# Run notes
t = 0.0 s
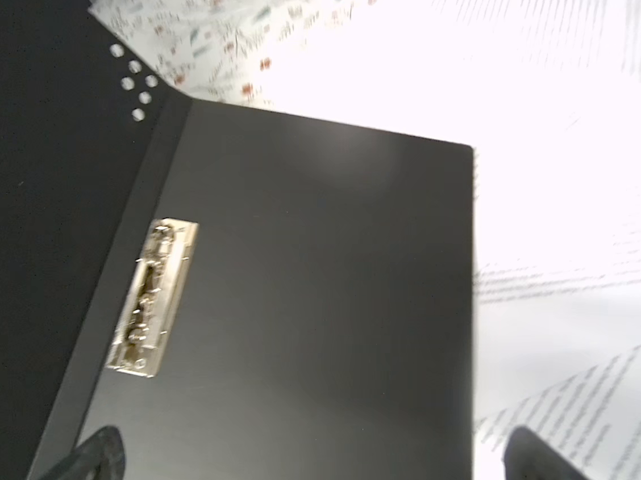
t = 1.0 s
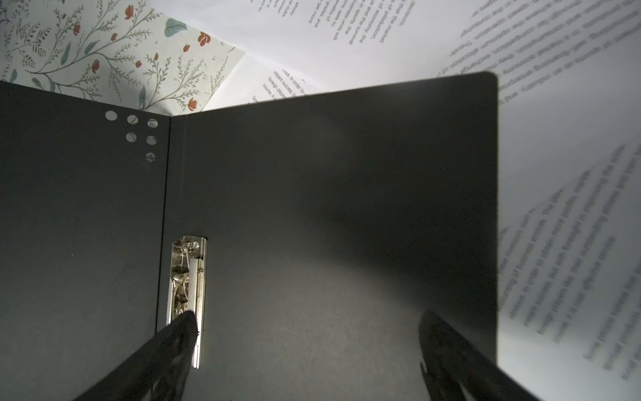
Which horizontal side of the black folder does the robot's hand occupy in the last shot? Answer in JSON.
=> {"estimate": "left"}
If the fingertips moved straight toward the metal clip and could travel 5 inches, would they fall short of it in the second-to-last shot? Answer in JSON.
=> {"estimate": true}
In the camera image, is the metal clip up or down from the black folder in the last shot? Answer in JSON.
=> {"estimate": "down"}
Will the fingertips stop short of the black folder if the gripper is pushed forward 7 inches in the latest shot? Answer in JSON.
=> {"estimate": false}
